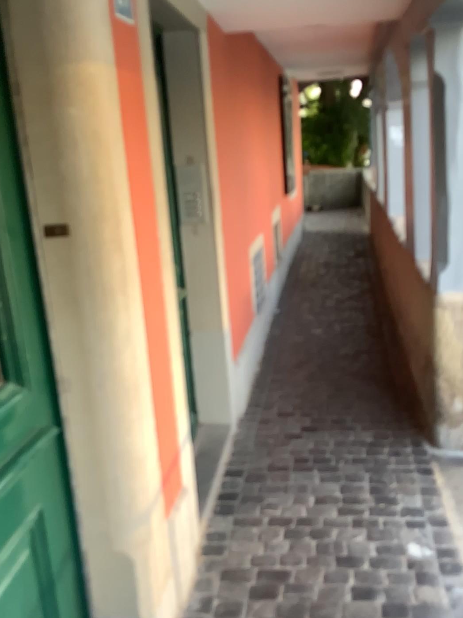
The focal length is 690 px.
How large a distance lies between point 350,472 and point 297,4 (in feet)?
6.98

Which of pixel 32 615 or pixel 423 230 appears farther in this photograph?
pixel 423 230

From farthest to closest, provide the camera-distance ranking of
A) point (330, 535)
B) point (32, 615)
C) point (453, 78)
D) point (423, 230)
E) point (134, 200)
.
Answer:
1. point (423, 230)
2. point (453, 78)
3. point (330, 535)
4. point (134, 200)
5. point (32, 615)

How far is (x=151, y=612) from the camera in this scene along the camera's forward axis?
2.02 meters

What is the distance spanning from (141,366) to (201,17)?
6.35 ft

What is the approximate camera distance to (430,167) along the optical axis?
3085 millimetres

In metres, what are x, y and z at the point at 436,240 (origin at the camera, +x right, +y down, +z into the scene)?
(0.92, -0.31, 3.09)

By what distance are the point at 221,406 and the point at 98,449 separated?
186 cm

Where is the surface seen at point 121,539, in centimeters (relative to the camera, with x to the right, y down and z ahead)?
(-31, 64, 192)

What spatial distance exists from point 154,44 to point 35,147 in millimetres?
1457

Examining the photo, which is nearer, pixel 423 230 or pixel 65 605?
pixel 65 605

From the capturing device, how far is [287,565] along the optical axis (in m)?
2.43

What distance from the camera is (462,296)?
308cm

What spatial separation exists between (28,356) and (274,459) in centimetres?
187

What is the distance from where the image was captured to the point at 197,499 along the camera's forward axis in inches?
115

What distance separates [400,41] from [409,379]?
189cm

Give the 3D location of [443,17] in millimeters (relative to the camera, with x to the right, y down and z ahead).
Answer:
(864, -1184, 2860)

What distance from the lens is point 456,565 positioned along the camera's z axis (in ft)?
7.80

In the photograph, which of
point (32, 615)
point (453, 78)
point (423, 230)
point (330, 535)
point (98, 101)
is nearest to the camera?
point (32, 615)

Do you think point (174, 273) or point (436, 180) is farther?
point (436, 180)

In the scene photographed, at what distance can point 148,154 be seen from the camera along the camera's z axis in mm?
2117

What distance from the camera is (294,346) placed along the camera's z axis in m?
4.90

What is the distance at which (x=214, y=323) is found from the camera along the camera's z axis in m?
3.48
